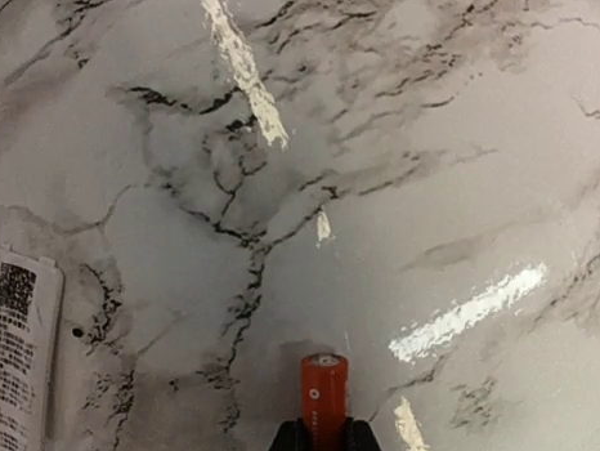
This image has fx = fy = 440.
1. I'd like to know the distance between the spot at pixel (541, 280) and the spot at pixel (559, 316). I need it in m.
0.013m
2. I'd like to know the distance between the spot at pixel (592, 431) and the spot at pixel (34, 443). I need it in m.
0.159m
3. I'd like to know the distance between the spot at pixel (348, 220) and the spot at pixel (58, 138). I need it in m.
0.069m
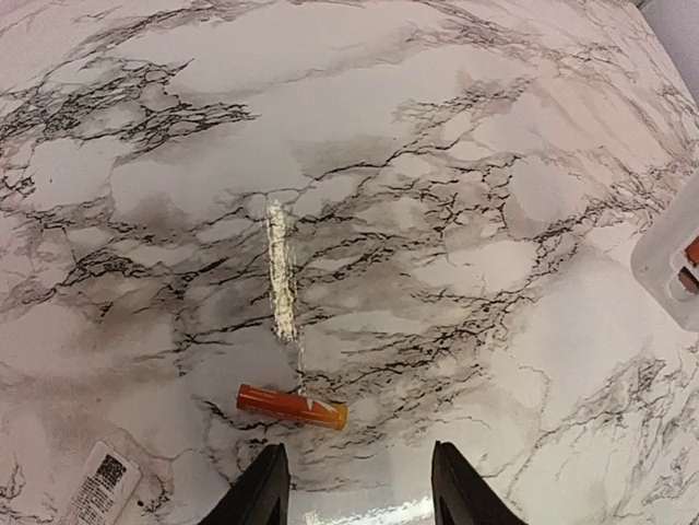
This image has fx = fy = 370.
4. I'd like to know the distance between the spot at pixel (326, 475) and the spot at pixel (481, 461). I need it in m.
0.073m
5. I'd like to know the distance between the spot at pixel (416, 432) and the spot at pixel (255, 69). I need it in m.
0.199m
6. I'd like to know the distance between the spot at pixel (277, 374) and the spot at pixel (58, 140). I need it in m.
0.167m
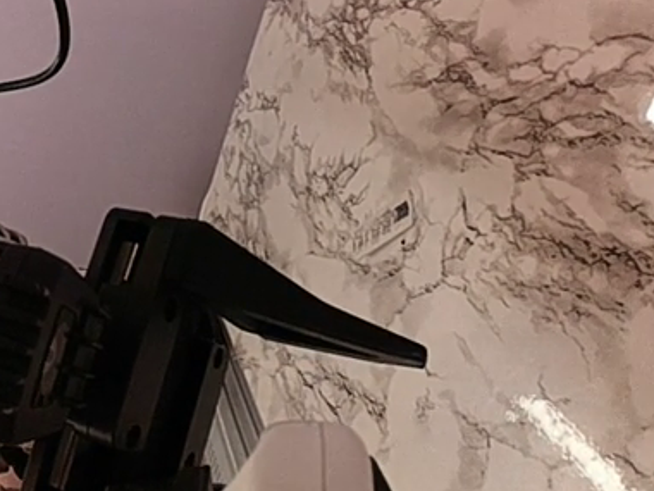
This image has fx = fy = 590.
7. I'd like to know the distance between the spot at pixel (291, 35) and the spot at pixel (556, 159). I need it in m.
0.431m
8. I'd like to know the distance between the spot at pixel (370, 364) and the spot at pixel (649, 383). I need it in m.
0.195m
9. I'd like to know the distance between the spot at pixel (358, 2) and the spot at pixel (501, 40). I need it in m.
0.208m
